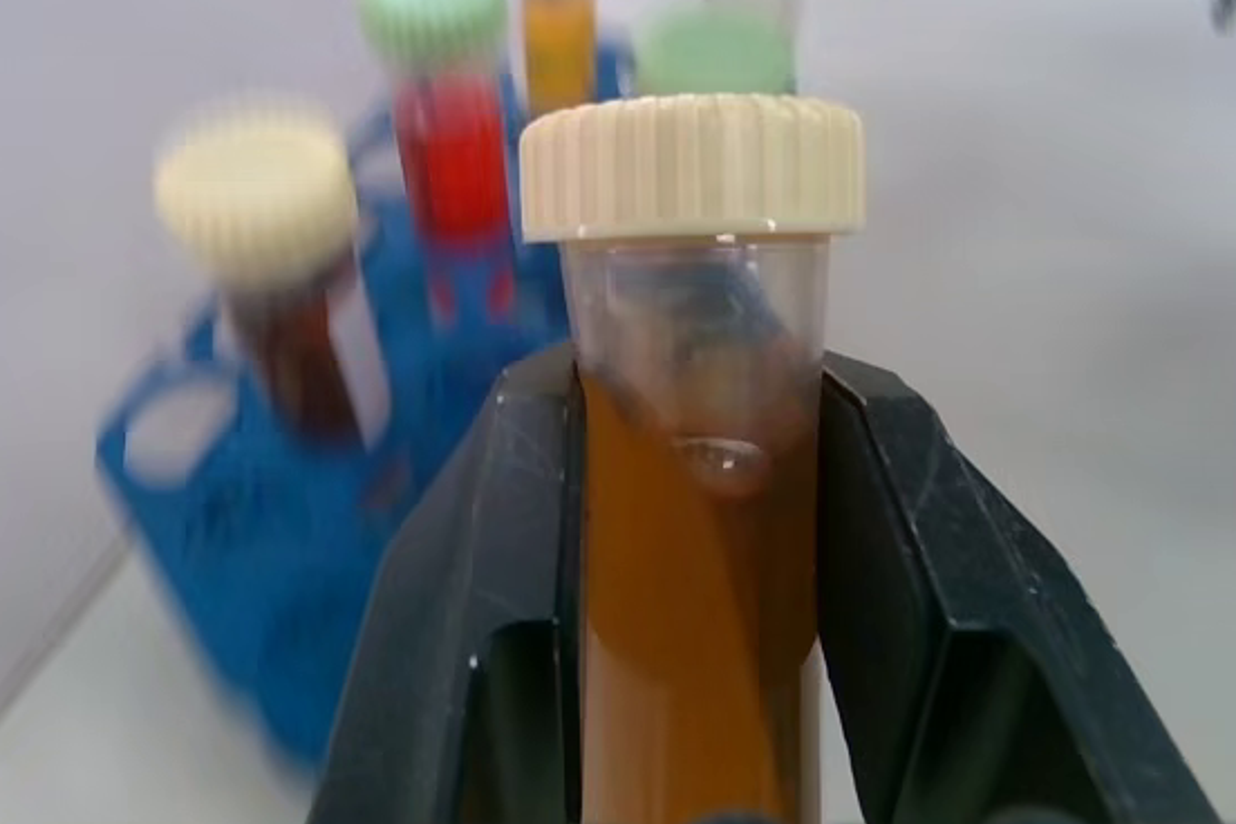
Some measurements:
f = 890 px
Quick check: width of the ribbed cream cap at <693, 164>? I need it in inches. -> 0.5
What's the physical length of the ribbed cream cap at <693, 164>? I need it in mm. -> 32
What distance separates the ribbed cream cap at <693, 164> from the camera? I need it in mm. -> 75
